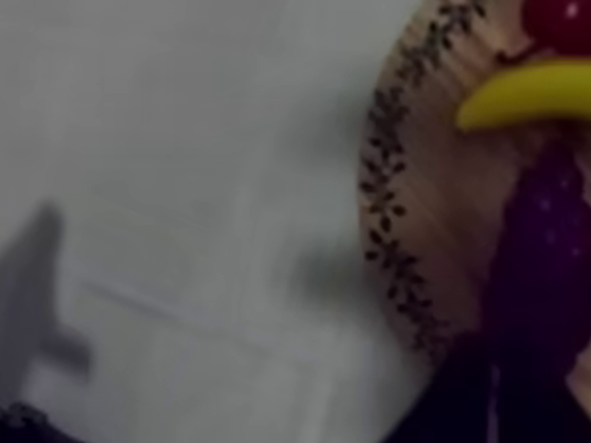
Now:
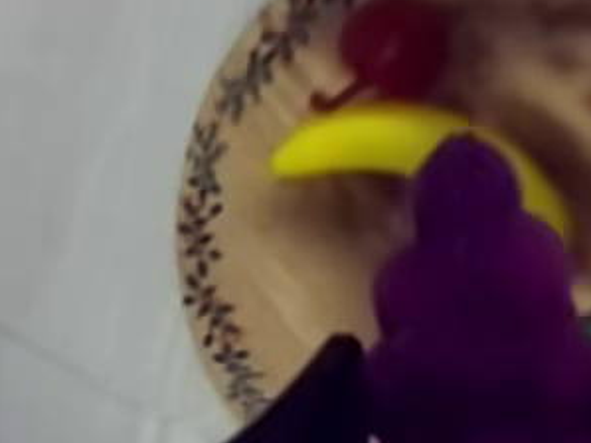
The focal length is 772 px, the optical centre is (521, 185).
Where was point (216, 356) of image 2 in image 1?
[400, 307]
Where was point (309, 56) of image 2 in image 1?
[485, 25]
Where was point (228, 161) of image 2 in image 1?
[409, 122]
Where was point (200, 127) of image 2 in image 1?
[381, 92]
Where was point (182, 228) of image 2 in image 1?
[364, 186]
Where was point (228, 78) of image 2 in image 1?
[408, 47]
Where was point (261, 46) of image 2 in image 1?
[440, 18]
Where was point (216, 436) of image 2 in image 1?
[391, 394]
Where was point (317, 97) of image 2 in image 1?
[500, 57]
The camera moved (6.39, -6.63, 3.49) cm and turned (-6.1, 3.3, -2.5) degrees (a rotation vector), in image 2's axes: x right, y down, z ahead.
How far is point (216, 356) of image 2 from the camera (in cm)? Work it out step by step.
In image 1: (400, 307)
Lens distortion: too large to triangulate
Depth ≈ 35.5 cm
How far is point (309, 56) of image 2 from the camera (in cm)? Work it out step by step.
In image 1: (485, 25)
Lens distortion: too large to triangulate
Depth ≈ 35.2 cm
